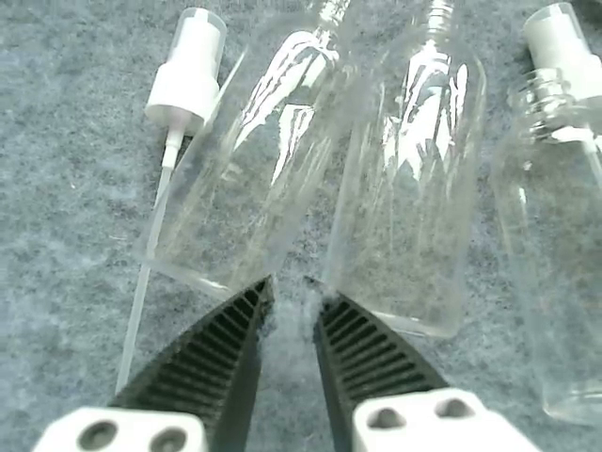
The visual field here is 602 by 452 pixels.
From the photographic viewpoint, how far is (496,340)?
0.480ft

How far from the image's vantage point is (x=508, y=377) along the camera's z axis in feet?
0.472

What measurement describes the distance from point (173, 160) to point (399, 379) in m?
0.106

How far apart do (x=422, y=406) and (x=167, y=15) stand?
0.549ft

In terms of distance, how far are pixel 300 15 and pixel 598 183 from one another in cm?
13.2

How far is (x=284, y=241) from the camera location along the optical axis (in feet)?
0.498

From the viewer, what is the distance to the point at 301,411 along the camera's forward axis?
0.139 m

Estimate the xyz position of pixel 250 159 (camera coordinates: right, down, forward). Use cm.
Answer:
(-1.8, -2.4, 15.6)

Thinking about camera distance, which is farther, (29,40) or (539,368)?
(29,40)

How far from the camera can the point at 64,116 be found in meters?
0.160

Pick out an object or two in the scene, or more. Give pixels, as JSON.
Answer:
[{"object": "clear bottles", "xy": [414, 169]}]

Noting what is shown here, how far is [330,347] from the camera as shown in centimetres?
10.5

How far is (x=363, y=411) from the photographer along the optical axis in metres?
0.079

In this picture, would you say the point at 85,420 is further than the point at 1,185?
No

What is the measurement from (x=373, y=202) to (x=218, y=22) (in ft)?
0.294

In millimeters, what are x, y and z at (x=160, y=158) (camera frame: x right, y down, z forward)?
(-52, -25, 158)

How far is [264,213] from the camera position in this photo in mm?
153
